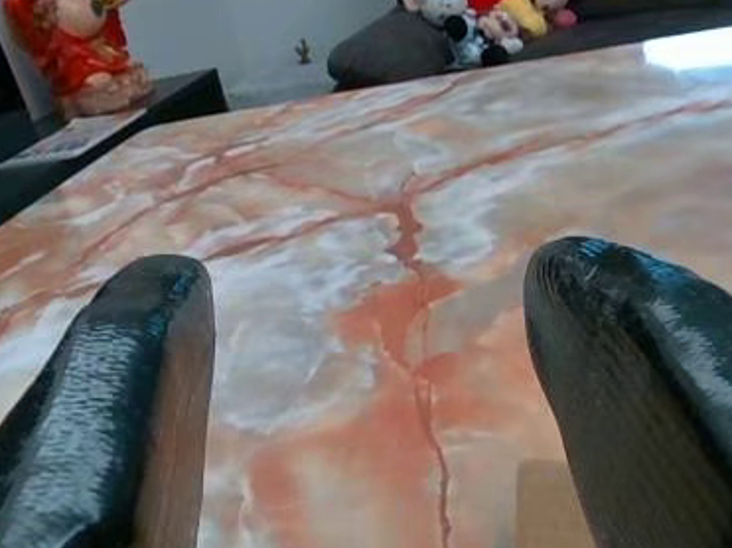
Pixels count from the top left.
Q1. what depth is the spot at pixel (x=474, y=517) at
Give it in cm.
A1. Depth: 24 cm.

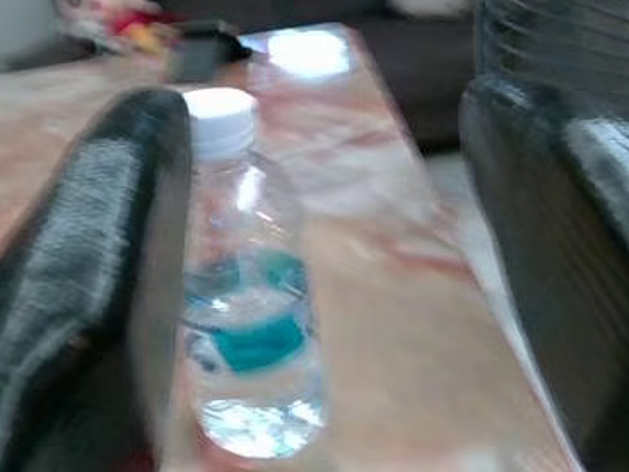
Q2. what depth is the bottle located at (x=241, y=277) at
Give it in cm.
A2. Depth: 24 cm.

